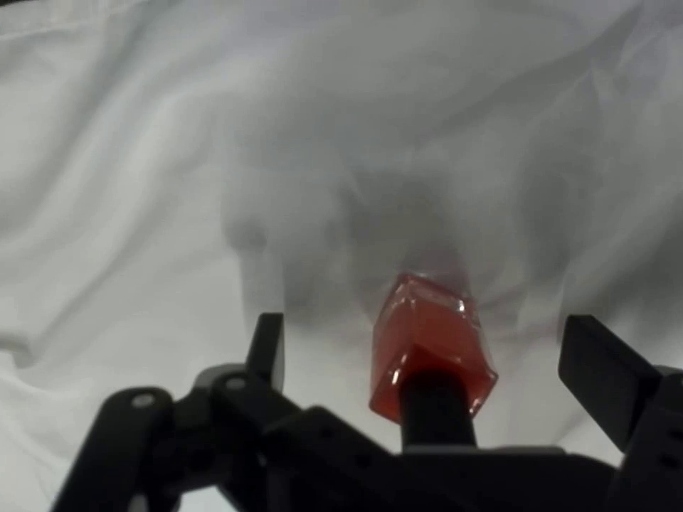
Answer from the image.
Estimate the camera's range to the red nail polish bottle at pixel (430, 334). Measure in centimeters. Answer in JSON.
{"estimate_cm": 14.2}

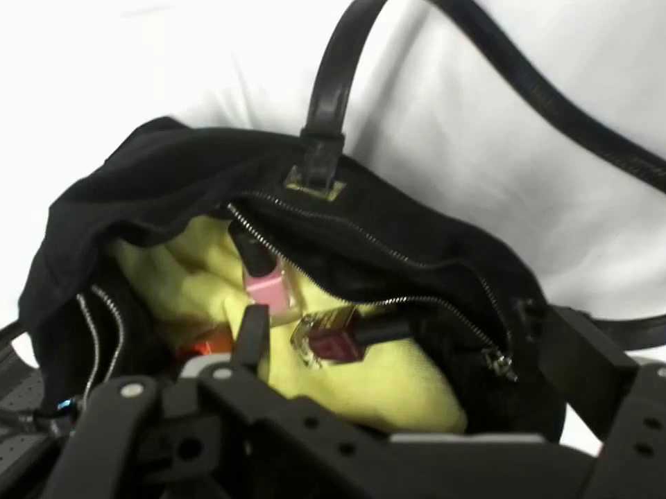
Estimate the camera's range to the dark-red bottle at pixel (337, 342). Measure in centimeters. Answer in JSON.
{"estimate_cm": 30.9}

